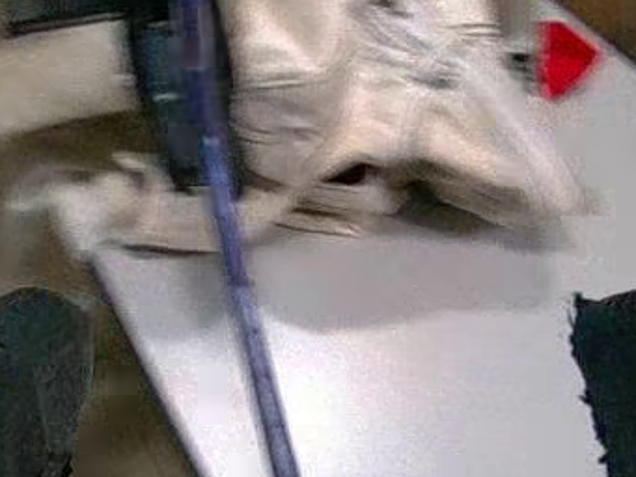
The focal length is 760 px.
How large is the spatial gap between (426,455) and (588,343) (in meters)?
0.27

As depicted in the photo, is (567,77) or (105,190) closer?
(105,190)

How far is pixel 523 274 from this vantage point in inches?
18.32

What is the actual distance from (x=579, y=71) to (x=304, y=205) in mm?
389

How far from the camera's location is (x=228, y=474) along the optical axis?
315mm

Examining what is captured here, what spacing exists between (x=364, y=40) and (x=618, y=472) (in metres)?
0.35

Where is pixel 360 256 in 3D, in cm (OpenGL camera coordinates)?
(2.4, -1.1, -43.7)

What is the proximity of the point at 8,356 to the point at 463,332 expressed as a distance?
1.170 feet

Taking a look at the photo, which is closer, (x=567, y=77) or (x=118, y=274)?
(x=118, y=274)

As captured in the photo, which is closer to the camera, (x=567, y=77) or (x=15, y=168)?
(x=15, y=168)

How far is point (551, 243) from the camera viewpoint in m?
0.50

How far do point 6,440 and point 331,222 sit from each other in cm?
38.0

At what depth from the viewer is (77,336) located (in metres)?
0.09

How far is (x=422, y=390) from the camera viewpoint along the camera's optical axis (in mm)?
377

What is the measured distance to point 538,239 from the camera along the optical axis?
1.632ft

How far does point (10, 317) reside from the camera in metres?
0.08

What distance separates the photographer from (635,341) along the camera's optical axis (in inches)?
3.40

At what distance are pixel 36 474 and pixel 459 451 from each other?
0.30 metres

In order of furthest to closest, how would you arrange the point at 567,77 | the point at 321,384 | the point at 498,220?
the point at 567,77 → the point at 498,220 → the point at 321,384

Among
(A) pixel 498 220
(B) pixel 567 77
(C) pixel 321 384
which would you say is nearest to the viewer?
(C) pixel 321 384

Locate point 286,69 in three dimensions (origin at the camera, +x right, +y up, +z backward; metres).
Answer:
(-0.017, 0.083, -0.378)

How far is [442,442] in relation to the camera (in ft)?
1.17

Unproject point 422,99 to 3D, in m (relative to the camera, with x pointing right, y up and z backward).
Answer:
(0.057, 0.076, -0.425)
